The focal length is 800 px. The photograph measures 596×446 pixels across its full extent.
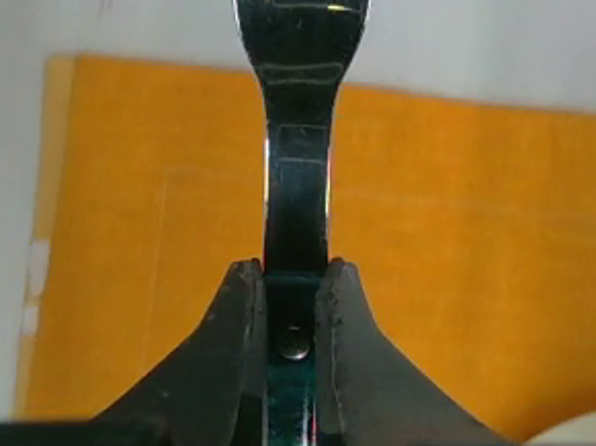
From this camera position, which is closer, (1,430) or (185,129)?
(1,430)

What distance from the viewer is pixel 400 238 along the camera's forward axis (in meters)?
0.366

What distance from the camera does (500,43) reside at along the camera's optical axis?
372 millimetres

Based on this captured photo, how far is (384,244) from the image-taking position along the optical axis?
36.5 cm

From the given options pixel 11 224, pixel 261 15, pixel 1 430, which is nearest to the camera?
pixel 1 430

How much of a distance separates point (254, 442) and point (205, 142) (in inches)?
11.67

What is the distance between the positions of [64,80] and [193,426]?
0.306 metres

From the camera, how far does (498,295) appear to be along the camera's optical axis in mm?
369

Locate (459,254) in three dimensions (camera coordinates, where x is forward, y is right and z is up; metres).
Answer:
(0.368, 0.074, -0.014)

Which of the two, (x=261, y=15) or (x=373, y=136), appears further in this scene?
(x=373, y=136)

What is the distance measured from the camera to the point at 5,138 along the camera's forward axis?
35.4 centimetres

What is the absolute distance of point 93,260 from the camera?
1.168 ft

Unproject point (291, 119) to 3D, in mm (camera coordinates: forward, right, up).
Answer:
(131, -1, 17)

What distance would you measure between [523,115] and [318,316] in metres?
0.282

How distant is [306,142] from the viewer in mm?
132

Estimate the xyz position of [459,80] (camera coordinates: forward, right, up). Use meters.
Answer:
(0.370, 0.075, 0.066)

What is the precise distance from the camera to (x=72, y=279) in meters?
0.355

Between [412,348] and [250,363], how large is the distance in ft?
0.910

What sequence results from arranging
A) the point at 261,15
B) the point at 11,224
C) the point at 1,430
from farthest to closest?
1. the point at 11,224
2. the point at 261,15
3. the point at 1,430

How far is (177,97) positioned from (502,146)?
151 millimetres

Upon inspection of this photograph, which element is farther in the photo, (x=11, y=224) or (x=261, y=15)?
(x=11, y=224)

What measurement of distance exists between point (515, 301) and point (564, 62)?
11.5 centimetres

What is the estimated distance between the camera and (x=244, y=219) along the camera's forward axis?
1.184 ft
